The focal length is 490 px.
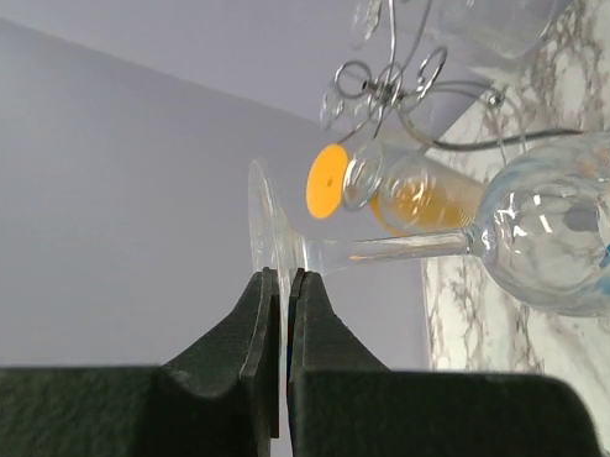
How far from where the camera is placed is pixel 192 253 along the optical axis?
75.6 centimetres

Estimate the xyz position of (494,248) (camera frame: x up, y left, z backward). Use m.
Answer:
(-0.007, -0.067, -0.169)

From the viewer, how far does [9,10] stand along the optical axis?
805 millimetres

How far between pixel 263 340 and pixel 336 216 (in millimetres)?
807

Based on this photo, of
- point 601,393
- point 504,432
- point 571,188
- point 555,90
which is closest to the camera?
point 504,432

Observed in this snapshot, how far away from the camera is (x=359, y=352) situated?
0.281 ft

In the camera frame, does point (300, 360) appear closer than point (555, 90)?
Yes

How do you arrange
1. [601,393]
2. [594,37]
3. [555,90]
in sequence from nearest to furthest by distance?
[601,393] → [594,37] → [555,90]

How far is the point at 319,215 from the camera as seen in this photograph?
486mm

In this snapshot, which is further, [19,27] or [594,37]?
[19,27]

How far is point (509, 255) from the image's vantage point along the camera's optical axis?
0.545 ft

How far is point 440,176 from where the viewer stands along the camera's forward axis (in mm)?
406

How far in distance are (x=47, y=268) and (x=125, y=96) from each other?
341 millimetres

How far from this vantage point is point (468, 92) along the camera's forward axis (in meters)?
0.89

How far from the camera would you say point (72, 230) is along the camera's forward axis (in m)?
0.70

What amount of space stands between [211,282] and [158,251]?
0.09m

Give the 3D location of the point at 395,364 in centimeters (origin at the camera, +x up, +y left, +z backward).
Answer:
(-22.7, -15.1, -80.3)

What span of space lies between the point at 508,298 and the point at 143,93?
0.69 metres

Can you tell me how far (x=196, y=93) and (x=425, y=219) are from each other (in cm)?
63.7

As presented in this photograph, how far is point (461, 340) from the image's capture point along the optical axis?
75.1 centimetres

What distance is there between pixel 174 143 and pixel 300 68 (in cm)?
26.5

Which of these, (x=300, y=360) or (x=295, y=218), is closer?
(x=300, y=360)

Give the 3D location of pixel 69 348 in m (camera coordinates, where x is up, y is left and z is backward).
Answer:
(-0.156, 0.304, -0.627)
